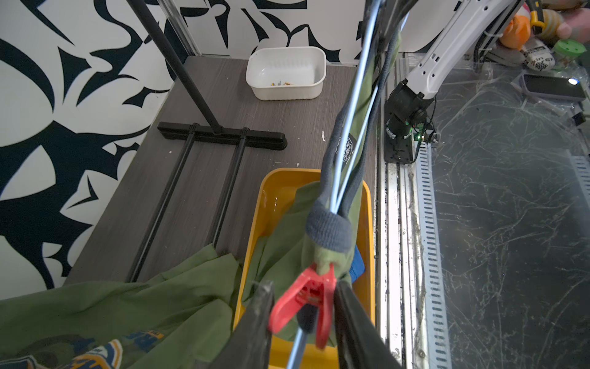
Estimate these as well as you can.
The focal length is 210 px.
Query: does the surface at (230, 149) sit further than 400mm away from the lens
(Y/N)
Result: Y
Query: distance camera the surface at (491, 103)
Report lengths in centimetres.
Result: 60.0cm or so.
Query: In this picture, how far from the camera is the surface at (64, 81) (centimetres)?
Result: Somewhere near 46.5cm.
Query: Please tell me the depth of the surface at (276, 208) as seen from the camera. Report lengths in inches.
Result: Somewhere near 20.4in.
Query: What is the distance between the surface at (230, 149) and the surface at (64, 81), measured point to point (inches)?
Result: Looks like 14.9in.
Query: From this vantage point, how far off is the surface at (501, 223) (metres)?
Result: Its depth is about 0.470m.
